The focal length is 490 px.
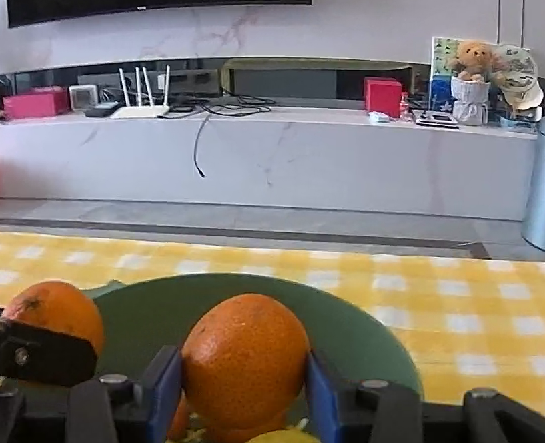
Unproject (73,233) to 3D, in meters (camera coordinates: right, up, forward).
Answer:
(-0.641, -0.034, 1.532)

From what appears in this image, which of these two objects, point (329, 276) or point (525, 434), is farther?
point (329, 276)

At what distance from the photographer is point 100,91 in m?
1.874

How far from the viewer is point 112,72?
1.852 metres

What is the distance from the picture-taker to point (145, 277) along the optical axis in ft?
1.486

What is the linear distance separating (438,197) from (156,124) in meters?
0.975

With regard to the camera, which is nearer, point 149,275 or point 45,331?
point 45,331

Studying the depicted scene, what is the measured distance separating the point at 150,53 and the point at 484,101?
4.075 feet

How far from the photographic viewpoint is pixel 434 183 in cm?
160.3

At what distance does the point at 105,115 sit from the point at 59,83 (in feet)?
1.282

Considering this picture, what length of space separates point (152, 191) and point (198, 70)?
0.495 metres

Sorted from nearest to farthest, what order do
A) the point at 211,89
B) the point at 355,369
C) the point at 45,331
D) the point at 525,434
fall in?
the point at 525,434
the point at 45,331
the point at 355,369
the point at 211,89

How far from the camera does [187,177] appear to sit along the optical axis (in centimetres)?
169.0

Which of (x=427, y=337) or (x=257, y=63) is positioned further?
(x=257, y=63)

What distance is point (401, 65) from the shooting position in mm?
1728

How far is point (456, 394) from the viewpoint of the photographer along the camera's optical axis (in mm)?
305

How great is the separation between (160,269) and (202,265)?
0.132ft

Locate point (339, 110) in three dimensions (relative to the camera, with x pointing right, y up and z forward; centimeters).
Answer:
(24.1, 39.9, 176.3)

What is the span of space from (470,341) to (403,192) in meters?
1.314

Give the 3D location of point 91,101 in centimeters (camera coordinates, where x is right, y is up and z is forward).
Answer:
(-71.5, 48.3, 186.8)

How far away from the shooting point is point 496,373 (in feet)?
1.055

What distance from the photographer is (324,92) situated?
183.6cm

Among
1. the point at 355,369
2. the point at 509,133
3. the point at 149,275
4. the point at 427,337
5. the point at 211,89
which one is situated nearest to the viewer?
the point at 355,369
